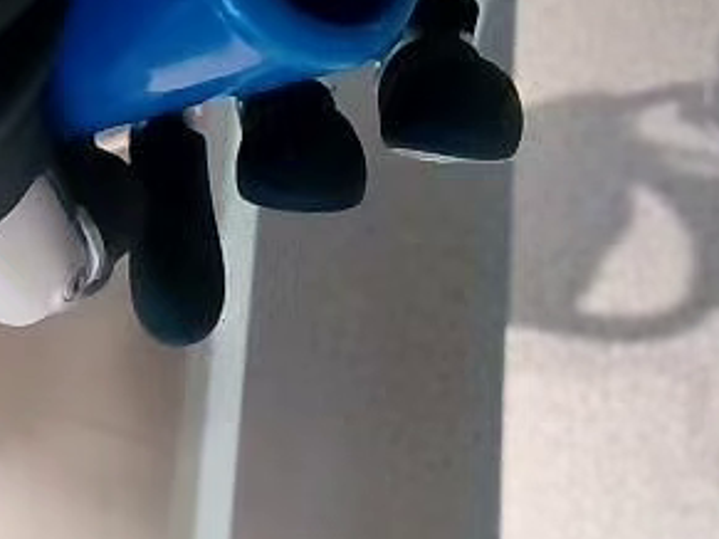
(1) camera to the spot at pixel (557, 67) distance pls
In cm, please.
Solution: 64 cm
(2) For this image, determine the depth of the spot at pixel (109, 65). In cm, please.
Solution: 8 cm
(3) What is the distance between the camera and the spot at pixel (92, 236) in cm?
Solution: 11 cm
(4) Depth reading at the spot at pixel (475, 354) in cm?
Solution: 67 cm
